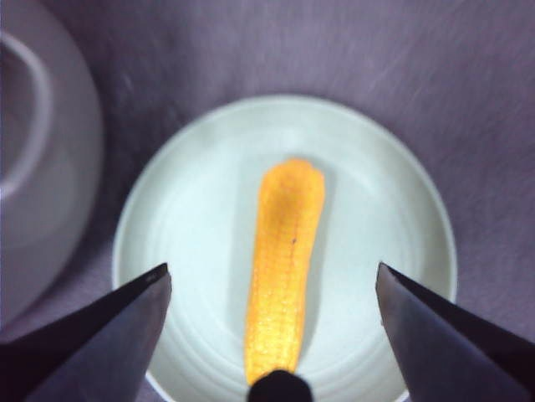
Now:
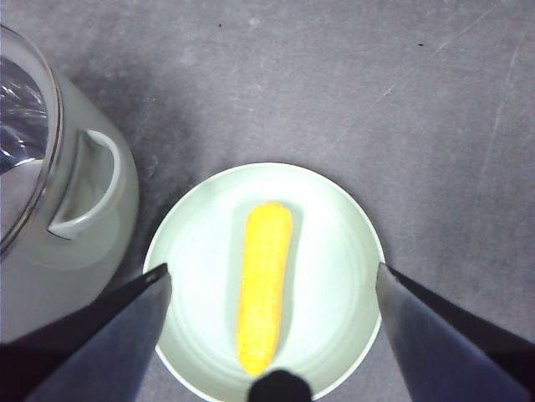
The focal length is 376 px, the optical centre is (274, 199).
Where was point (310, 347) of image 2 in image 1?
[340, 356]
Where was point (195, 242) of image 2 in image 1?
[186, 207]
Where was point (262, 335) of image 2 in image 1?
[280, 353]
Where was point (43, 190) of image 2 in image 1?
out of view
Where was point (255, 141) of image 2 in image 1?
[271, 62]
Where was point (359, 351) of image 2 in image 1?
hidden
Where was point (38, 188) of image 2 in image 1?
out of view
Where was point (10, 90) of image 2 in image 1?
out of view
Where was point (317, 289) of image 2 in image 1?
[352, 280]
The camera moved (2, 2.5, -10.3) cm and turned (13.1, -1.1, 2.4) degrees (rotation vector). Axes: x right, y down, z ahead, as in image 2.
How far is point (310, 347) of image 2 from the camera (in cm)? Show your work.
In image 1: (340, 356)
Lens distortion: small
Without the rotation = (340, 356) rotated by (-13.1, 1.1, -2.4) degrees = (366, 467)
Shift in y = 467 - 347 = 120 px
Pixels from centre = 467 - 199 = 268 px
Depth = (focal length · move down - pixels from centre · move ahead) / shift = (376 · 2.5 - 268 · (-10.3)) / 120 = (940 - (-2760.4)) / 120 = 3700.4 / 120 = 30.8 cm
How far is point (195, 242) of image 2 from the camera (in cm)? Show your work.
In image 1: (186, 207)
Lens distortion: small
Without the rotation = (186, 207) rotated by (-13.1, 1.1, -2.4) degrees = (193, 298)
Shift in y = 298 - 242 = 56 px
Pixels from centre = 298 - 199 = 99 px
Depth = (focal length · move down - pixels from centre · move ahead) / shift = (376 · 2.5 - 99 · (-10.3)) / 56 = (940 - (-1019.7)) / 56 = 1959.7 / 56 = 35.0 cm
